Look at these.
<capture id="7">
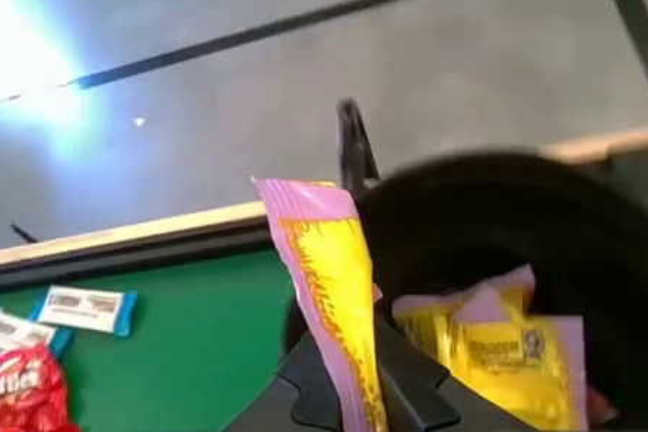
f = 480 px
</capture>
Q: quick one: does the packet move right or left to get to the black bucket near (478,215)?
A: right
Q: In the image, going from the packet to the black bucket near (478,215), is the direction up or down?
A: up
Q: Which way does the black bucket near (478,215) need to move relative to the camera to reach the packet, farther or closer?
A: farther
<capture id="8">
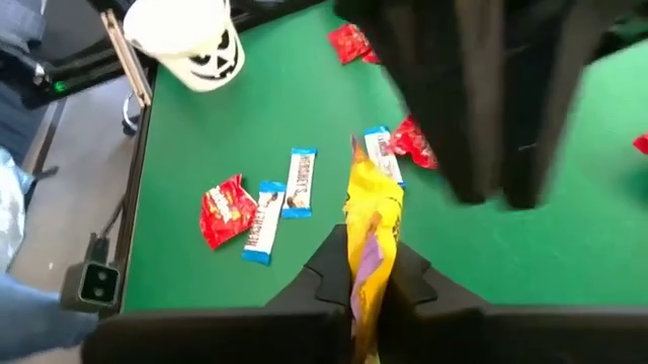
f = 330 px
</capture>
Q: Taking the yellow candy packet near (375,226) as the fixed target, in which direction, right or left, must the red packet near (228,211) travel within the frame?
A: right
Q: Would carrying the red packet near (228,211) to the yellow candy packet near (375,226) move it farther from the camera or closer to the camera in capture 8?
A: closer
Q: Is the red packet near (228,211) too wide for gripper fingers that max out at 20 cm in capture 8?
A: No.
